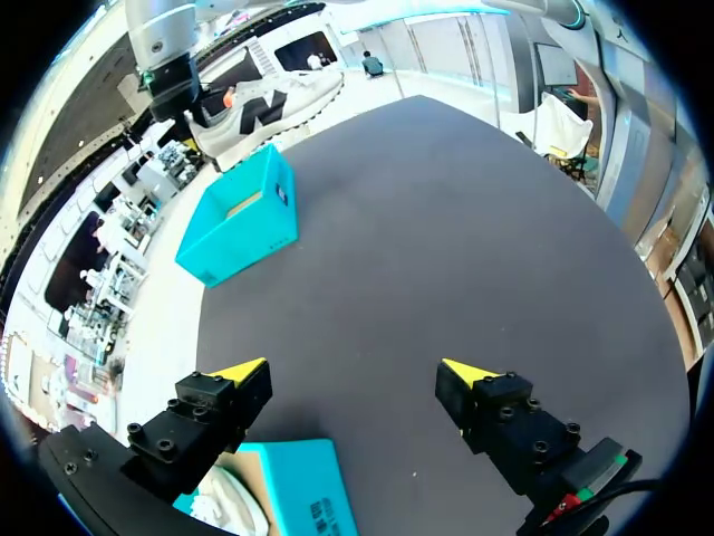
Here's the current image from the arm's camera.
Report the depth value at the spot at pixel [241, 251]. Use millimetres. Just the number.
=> 501
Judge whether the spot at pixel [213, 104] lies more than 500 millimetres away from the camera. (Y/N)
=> N
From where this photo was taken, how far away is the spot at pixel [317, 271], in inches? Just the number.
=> 17.7
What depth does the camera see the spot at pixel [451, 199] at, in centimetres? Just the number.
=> 42.6
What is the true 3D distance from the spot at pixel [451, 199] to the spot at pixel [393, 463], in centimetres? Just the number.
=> 46.1
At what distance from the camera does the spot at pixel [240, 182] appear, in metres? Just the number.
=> 0.713
